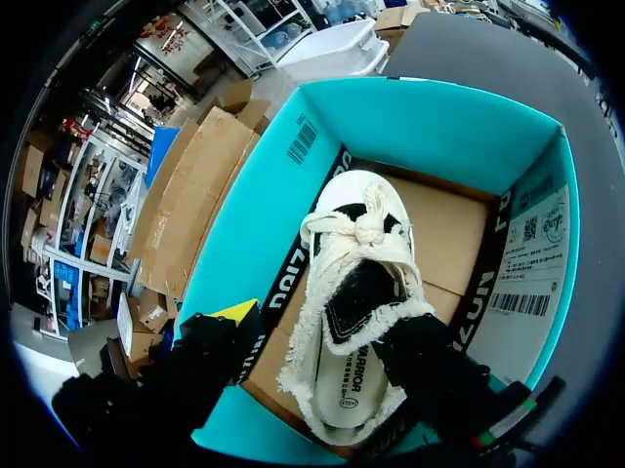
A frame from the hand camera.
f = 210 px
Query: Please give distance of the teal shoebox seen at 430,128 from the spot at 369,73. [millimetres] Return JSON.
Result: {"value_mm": 647}
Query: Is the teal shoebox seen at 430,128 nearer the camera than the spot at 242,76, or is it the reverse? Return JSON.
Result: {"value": "teal shoebox seen at 430,128"}
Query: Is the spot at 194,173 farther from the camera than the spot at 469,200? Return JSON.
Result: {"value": true}
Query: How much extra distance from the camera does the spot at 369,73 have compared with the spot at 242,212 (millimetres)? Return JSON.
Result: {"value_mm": 410}
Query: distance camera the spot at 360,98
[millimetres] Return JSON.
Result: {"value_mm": 138}
